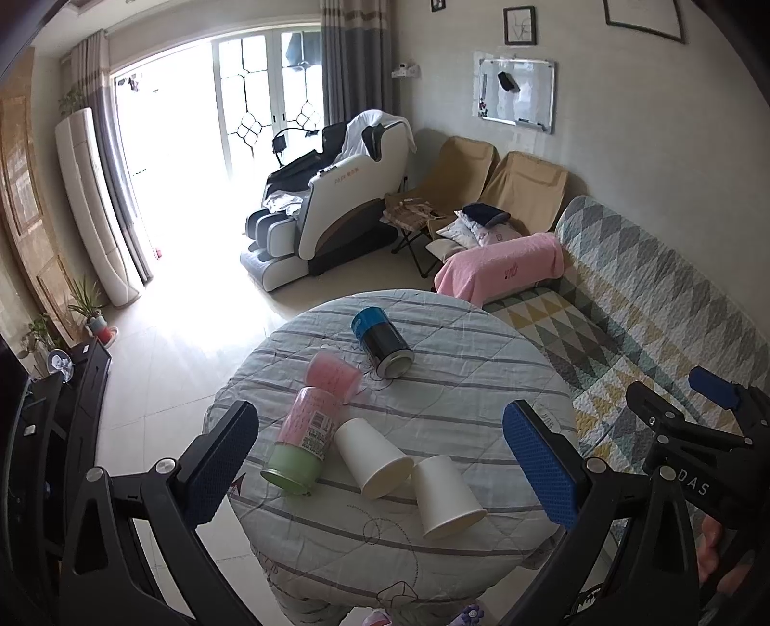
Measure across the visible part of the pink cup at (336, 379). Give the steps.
Physical size ≈ 7.9 cm
Endpoints: (310, 363), (357, 391)
Size in the image = √((357 - 310)² + (391 - 363)²) = 55 px
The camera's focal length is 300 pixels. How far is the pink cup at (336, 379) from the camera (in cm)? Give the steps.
Depth = focal length · physical size / size in the image = 300 · 7.9 / 55 = 43.1 cm
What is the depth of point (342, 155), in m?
2.09
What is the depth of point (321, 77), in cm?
188.1
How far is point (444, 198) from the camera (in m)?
2.00
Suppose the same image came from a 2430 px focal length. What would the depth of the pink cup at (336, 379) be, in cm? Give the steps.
Depth = focal length · physical size / size in the image = 2430 · 7.9 / 55 = 349.0 cm
